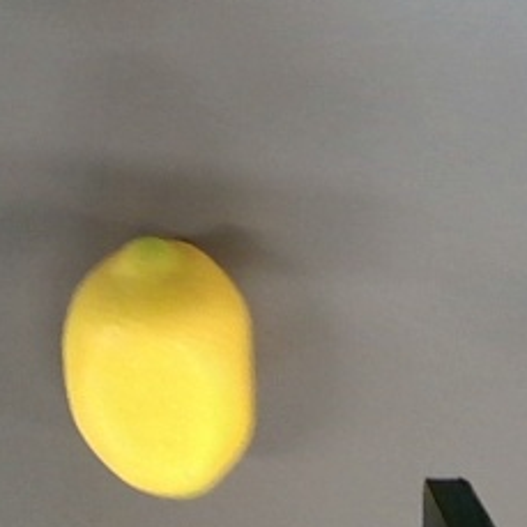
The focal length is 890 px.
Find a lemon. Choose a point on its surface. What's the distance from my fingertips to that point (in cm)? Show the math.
Where the fingertips would meet: pixel (161, 495), depth ~ 16.4 cm
Lemon: pixel (155, 341), depth ~ 27.2 cm
Forward = object depth - fingertip depth = 27.2 - 16.4 = 10.8 cm
Right of the fingertips ~ -0.9 cm
Down from the fingertips ~ -0.8 cm
Straight-line distance = sqrt(forward**2 + right**2 + down**2) = sqrt(10.8**2 + (-0.9)**2 + (-0.8)**2) = 10.9 cm
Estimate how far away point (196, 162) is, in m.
0.304
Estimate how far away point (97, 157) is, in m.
0.308
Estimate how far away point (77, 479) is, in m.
0.352
